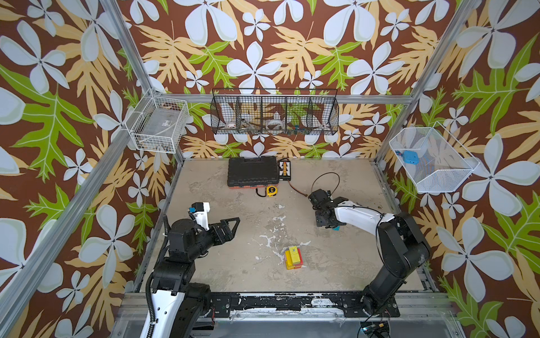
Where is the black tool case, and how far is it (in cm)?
(253, 171), 113.3 cm
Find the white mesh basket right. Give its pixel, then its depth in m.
(425, 155), 0.883 m
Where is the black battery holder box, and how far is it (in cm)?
(284, 166), 116.8 cm
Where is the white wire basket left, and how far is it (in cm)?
(160, 122), 87.9 cm
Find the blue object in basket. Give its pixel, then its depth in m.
(409, 157), 0.870 m
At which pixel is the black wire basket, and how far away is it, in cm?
(304, 111), 98.2 cm
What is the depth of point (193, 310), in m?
0.611
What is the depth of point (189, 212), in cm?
62.0
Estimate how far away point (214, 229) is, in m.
0.613
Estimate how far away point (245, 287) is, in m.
0.807
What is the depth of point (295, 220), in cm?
98.4
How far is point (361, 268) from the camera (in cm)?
84.6
